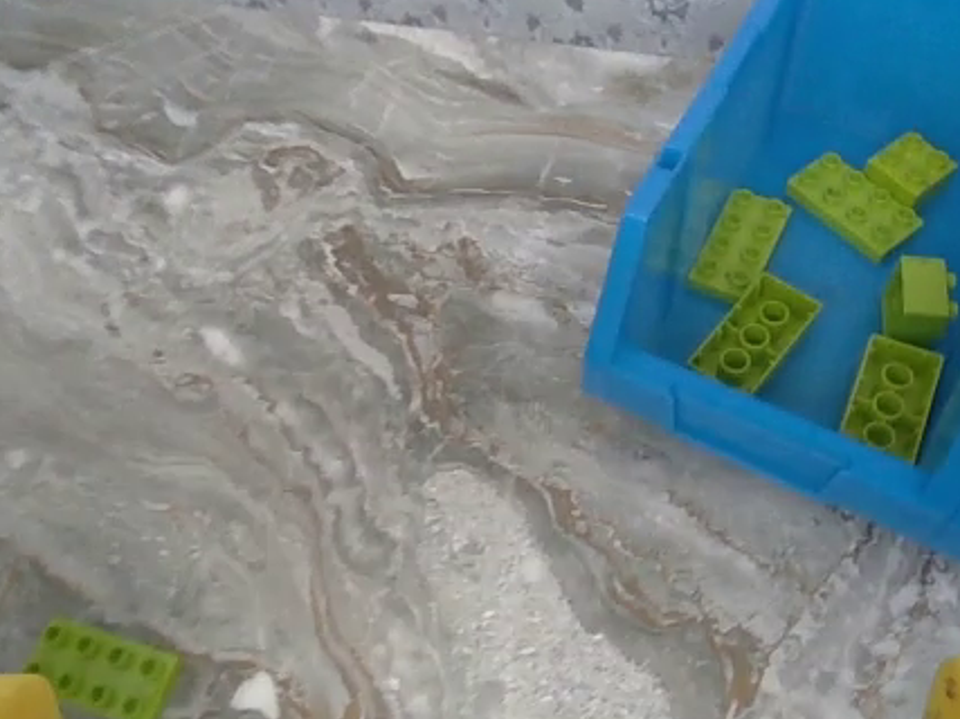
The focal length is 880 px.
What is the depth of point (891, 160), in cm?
44.5
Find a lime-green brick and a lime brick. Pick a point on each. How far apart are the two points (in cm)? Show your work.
Lime-green brick: at (767, 320), depth ≈ 40.5 cm
Lime brick: at (747, 228), depth ≈ 44.6 cm
Offset in the image plane ≈ 5.0 cm
Depth offset = 44.6 - 40.5 = 4.1 cm
Distance = √(offset in the image plane² + depth offset²) = √(5.0² + 4.1²) = 6.5 cm
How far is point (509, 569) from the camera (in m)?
0.384
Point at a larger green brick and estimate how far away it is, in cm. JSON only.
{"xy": [113, 677], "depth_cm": 36.7}
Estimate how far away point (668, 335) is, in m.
0.428
